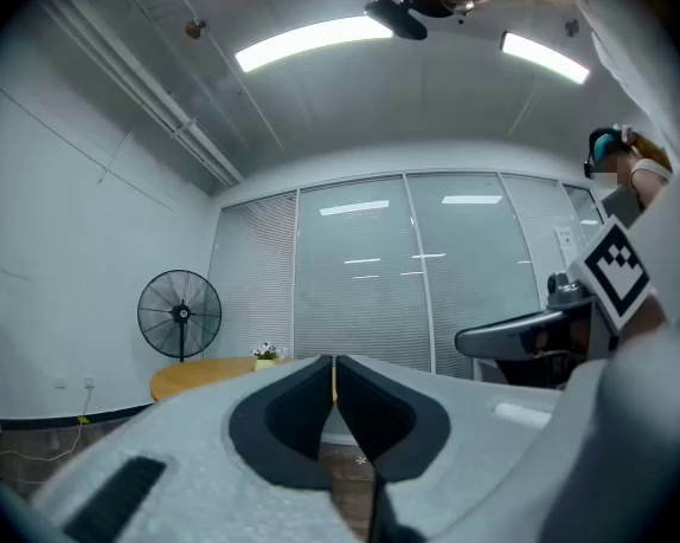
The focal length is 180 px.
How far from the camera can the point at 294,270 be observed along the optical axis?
1.588 metres

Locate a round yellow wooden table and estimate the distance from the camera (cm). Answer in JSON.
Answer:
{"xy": [197, 376], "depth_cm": 65.2}

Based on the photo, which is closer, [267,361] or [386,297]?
[267,361]

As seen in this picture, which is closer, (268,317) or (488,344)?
(488,344)

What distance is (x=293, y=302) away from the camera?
1.509 metres

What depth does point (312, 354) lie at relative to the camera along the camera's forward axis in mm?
1382

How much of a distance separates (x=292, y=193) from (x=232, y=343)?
1.697m

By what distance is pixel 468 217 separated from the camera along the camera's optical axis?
1.455 m

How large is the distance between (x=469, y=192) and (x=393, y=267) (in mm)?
1172

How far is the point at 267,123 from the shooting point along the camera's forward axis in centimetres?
156.5

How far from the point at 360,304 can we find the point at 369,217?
0.807 metres

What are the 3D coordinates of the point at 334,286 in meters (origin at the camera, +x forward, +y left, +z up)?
(1.501, 0.045, -0.130)

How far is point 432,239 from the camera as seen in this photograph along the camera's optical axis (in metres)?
1.461

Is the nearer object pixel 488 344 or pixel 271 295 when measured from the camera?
pixel 488 344

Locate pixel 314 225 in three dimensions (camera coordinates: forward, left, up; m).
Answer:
(1.691, 0.246, 0.450)

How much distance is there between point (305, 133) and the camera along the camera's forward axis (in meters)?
2.078

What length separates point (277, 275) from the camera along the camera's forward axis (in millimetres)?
1615

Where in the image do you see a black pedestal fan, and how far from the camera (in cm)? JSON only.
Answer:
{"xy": [180, 315], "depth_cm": 125.8}

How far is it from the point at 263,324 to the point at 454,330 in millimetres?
1619
